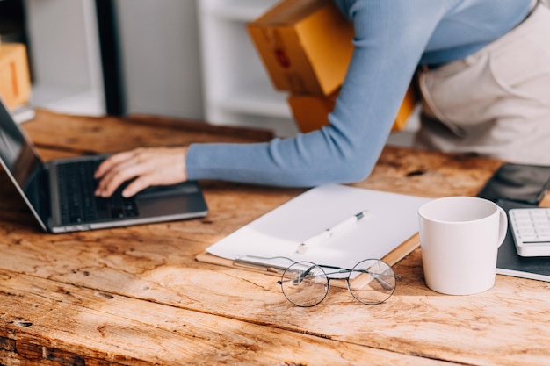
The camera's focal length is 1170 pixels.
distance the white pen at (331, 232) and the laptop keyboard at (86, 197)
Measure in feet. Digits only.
1.2
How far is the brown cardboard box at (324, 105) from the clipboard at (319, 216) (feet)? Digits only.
1.5
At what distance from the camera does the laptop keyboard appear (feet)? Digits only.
5.3
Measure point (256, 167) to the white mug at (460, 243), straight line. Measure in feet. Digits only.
1.4
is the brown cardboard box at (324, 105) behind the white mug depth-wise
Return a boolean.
true
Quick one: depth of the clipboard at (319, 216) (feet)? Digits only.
5.0
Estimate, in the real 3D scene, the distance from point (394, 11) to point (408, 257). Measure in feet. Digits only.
1.1
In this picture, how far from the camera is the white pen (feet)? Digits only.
4.8
